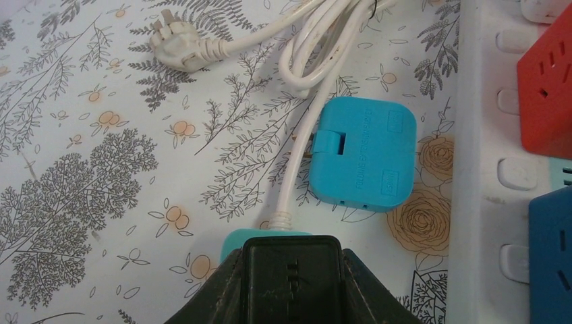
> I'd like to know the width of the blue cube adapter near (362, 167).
5.7 centimetres
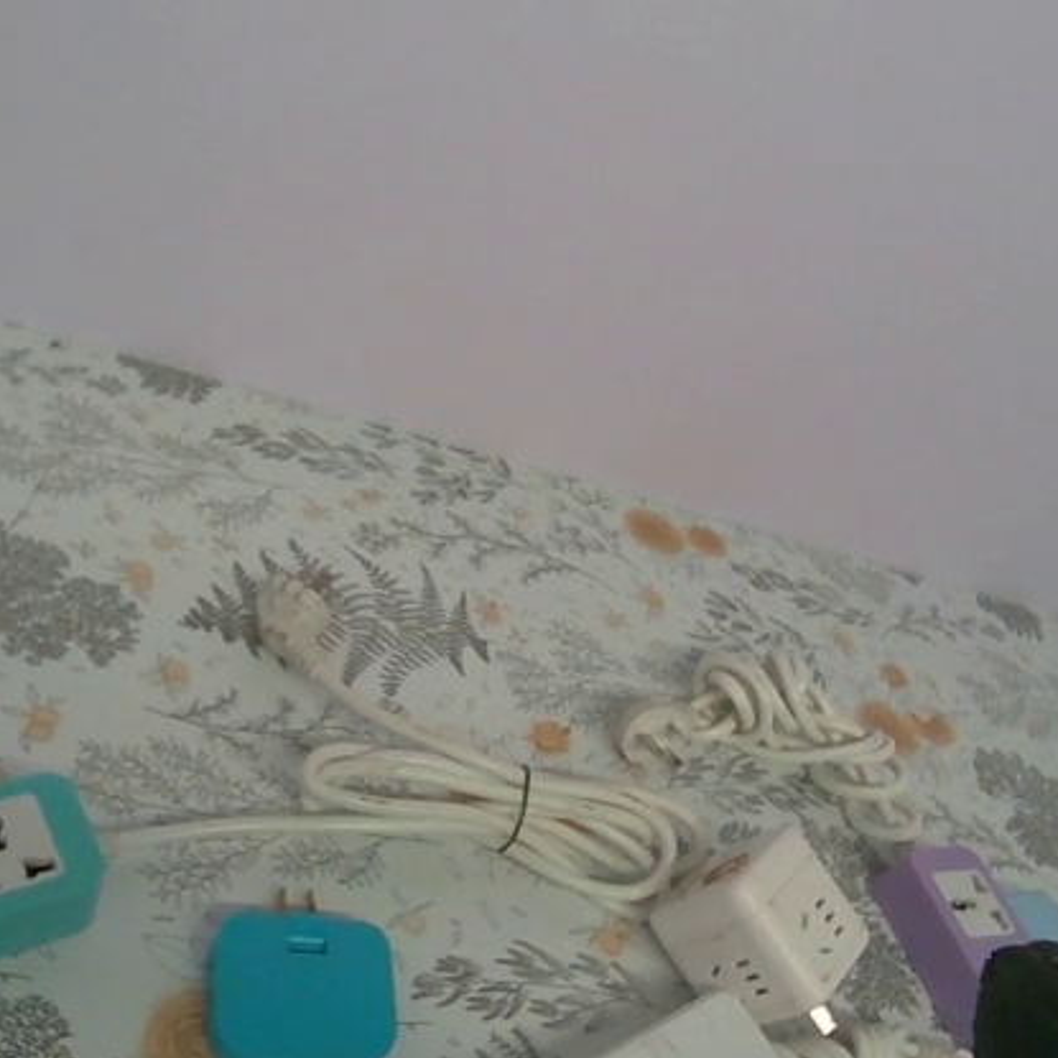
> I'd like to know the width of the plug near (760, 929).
7.1 centimetres
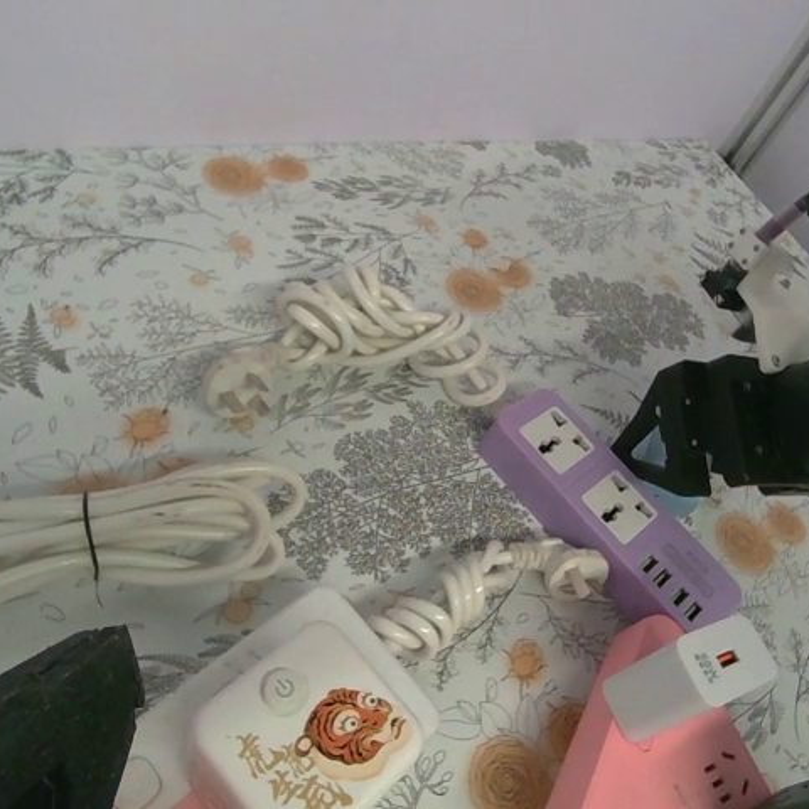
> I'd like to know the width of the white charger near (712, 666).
2.7 centimetres
